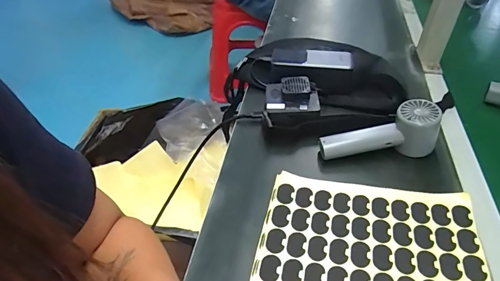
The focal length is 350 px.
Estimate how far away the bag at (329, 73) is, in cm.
57.0
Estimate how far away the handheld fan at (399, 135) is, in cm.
47.4
